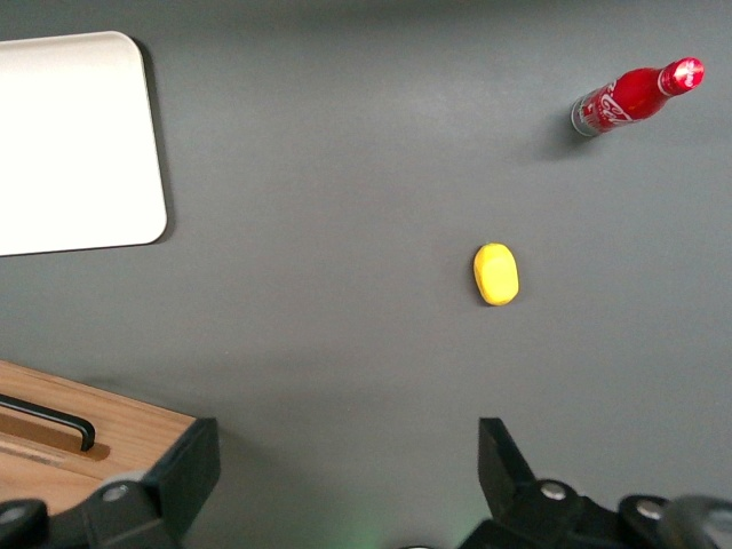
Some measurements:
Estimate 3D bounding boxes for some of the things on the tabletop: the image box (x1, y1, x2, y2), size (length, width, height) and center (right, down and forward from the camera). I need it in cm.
1. red bottle: [571, 57, 705, 137]; [4.5, 4.2, 18.4]; [26.7, -18.1, 46.3] cm
2. yellow oval object: [474, 242, 519, 305]; [7.8, 5.2, 3.8]; [16.6, -0.1, 56.9] cm

